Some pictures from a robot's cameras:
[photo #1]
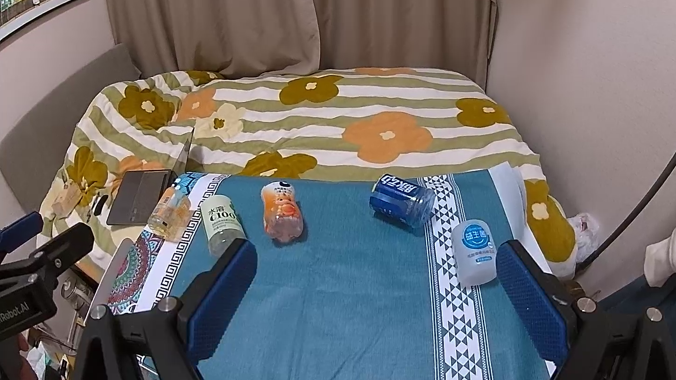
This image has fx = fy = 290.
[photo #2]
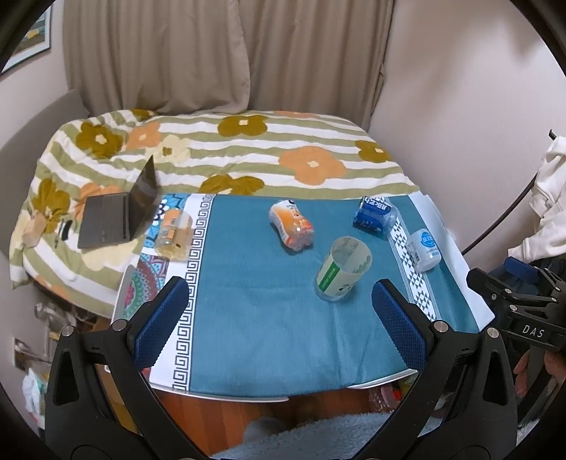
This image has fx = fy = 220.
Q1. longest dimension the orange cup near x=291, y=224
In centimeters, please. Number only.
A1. 9.9

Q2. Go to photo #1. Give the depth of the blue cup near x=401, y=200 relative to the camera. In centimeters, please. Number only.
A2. 41.5

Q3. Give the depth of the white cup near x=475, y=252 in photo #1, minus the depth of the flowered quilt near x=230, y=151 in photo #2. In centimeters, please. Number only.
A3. -59.5

